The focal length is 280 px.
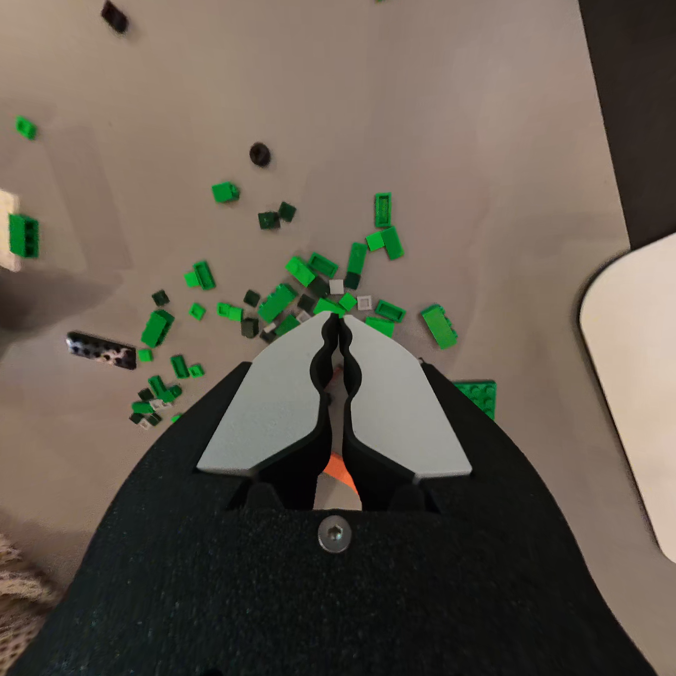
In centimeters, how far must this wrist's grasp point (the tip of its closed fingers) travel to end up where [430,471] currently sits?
9.2

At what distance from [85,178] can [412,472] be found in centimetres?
22.6

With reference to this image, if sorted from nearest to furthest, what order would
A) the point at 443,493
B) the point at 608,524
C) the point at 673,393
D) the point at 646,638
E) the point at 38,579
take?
the point at 443,493, the point at 673,393, the point at 608,524, the point at 646,638, the point at 38,579

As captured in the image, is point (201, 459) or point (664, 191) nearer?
point (201, 459)

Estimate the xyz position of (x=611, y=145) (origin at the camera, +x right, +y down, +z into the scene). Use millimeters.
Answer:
(122, -86, 126)

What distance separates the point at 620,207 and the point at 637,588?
26.6 centimetres

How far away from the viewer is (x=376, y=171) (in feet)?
0.47

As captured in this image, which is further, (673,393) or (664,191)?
(673,393)

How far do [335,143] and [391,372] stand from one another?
0.12 m

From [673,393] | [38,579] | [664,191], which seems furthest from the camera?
[38,579]

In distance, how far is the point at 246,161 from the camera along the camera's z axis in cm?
14.9

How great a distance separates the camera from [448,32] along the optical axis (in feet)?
0.40

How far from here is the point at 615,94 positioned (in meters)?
0.12

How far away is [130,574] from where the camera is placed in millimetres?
45

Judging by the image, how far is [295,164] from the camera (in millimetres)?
146

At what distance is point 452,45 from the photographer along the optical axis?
12.3 cm

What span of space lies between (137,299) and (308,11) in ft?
0.58

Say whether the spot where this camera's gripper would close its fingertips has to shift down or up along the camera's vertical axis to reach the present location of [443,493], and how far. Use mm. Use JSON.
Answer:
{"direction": "down", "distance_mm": 42}

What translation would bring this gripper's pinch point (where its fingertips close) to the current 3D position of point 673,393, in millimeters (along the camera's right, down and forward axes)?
(182, 40, 10)

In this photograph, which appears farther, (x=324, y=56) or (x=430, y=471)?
(x=324, y=56)

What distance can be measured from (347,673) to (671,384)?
0.21 metres

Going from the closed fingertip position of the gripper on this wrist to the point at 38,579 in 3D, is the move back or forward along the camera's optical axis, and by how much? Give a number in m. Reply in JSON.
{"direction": "forward", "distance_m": 0.160}

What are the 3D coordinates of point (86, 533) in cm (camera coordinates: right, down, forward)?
(-24.2, 18.9, 27.3)

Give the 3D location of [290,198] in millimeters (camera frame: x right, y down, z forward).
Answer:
(-25, -75, 152)

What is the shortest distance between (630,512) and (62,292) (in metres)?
0.40

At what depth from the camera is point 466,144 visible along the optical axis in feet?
0.44

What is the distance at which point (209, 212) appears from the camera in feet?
0.53
